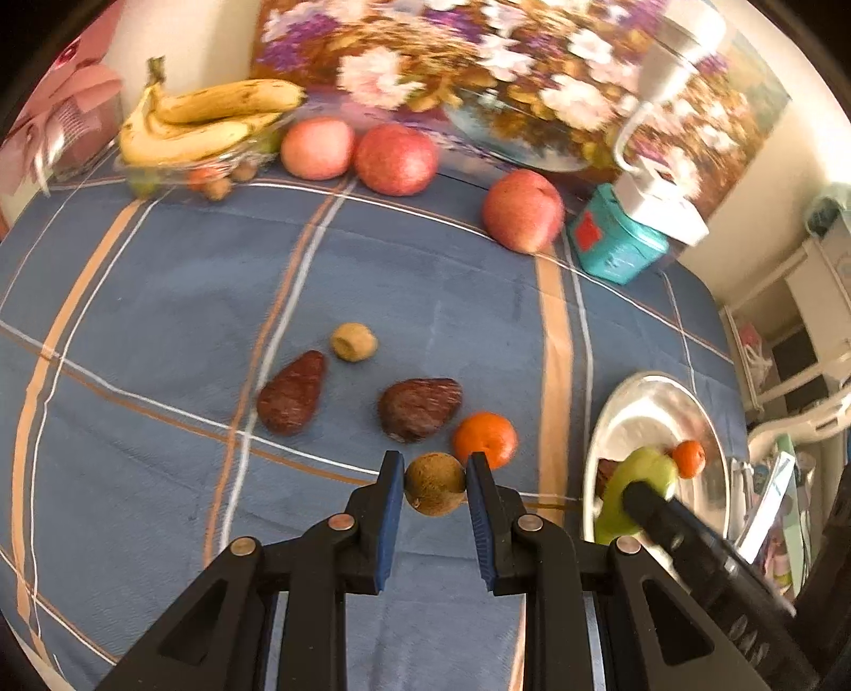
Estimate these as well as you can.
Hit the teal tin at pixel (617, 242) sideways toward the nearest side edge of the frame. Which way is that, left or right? right
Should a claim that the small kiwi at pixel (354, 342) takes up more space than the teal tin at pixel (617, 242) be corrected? yes
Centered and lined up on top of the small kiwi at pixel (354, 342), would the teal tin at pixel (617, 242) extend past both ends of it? yes
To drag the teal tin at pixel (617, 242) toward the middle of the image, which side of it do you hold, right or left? left
